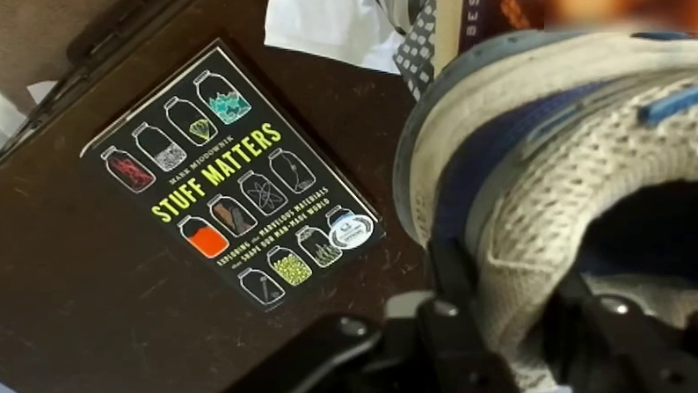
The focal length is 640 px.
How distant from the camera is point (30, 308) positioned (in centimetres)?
62.2

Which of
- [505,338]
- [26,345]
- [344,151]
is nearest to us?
[505,338]

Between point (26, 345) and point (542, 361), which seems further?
point (26, 345)

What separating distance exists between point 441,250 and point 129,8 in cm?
109.1

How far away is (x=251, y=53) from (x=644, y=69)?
1.332 ft

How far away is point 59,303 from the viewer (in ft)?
2.039

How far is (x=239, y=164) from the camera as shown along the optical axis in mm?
540

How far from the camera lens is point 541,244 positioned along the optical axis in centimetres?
13.7

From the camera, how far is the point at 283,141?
20.96 inches

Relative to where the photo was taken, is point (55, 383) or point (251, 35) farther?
point (55, 383)

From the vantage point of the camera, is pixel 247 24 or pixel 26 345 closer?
pixel 247 24

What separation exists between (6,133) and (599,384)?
1.409 metres

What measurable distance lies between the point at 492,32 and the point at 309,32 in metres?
0.305

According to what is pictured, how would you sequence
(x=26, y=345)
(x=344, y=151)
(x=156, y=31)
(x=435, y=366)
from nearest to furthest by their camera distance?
1. (x=435, y=366)
2. (x=156, y=31)
3. (x=344, y=151)
4. (x=26, y=345)

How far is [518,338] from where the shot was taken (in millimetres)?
142

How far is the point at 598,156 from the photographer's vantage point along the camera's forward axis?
0.137 m

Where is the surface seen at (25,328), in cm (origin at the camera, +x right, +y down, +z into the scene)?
(-31.0, 12.7, 63.4)

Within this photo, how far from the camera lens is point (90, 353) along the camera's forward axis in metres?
0.658

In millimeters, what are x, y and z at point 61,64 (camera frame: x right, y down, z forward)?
(-571, -263, 1319)

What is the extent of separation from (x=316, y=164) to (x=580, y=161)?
16.39 inches

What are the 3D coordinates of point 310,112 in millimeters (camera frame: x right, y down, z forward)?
(-32, -71, 552)

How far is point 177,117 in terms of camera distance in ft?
1.682

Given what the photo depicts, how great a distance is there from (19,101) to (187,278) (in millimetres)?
940
